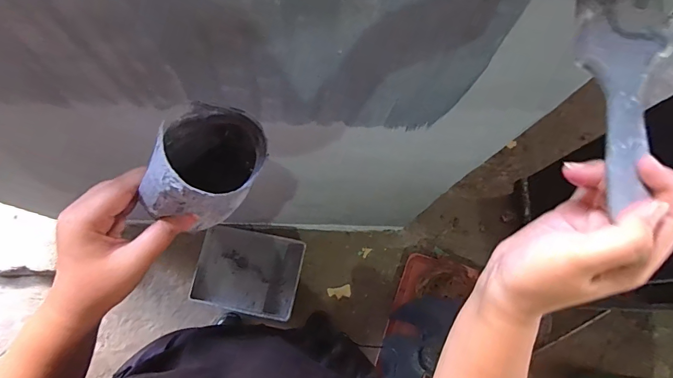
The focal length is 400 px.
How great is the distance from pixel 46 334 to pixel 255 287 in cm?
115.4

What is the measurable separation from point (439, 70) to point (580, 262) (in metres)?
0.294

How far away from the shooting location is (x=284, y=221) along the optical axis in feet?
4.855

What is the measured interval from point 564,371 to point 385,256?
85.2 centimetres

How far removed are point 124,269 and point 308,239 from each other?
1193 mm

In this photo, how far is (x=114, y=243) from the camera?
33.5cm

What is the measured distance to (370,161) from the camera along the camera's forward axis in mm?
1473

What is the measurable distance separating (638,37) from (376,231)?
4.187 ft

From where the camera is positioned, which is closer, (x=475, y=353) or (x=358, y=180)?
(x=475, y=353)

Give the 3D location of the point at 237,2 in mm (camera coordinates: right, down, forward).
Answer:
(-93, -175, 385)

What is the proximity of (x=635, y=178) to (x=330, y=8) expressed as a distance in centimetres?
28.0

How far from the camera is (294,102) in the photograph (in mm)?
545

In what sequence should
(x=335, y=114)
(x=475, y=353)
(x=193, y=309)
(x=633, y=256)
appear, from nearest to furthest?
(x=633, y=256)
(x=475, y=353)
(x=335, y=114)
(x=193, y=309)

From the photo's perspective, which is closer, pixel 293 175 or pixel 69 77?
pixel 69 77

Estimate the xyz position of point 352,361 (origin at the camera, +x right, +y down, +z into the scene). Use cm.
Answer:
(2.3, 25.2, 56.9)

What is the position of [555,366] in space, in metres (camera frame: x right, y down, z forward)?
(0.871, 0.708, 1.559)

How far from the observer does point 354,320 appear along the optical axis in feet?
4.664

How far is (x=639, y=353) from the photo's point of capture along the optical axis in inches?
56.89

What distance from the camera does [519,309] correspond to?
0.948 feet

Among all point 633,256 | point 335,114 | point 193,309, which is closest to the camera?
point 633,256

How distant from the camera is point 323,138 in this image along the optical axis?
1313 mm

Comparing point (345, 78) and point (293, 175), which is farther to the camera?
point (293, 175)

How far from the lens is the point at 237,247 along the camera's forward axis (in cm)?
146.0
